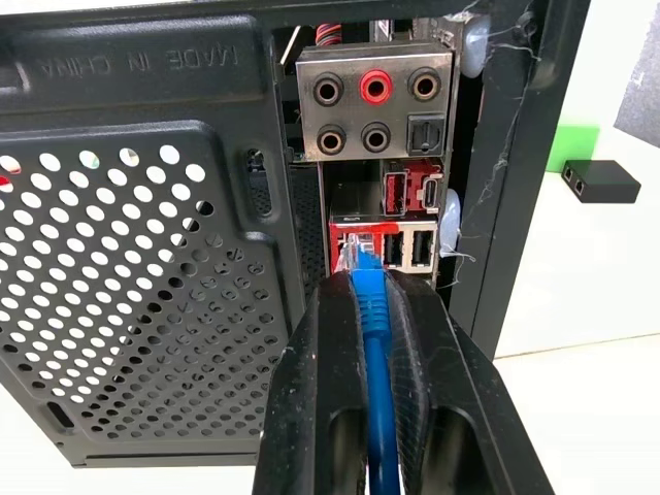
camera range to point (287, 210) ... 12cm
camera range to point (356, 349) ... 7cm
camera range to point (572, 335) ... 24cm
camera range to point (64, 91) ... 10cm
